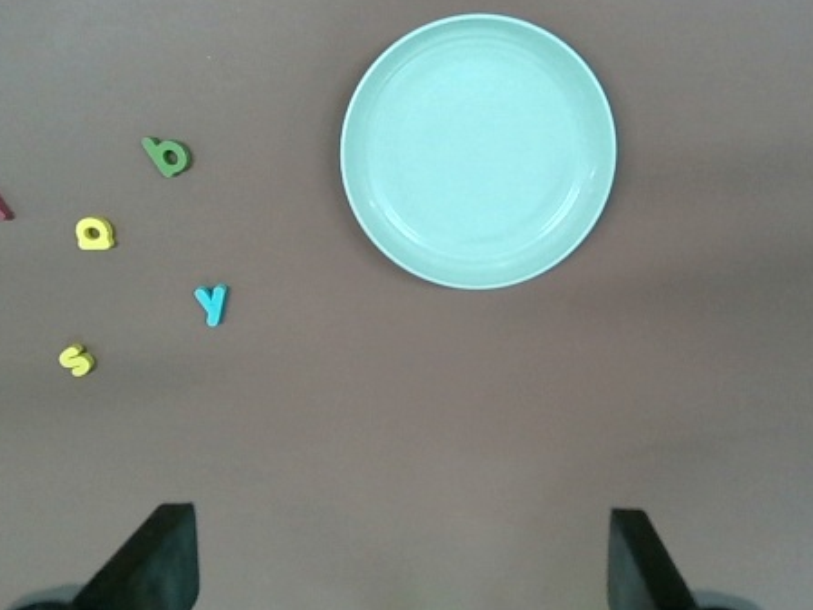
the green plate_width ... 19.9 cm.
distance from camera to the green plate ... 52.5 cm.
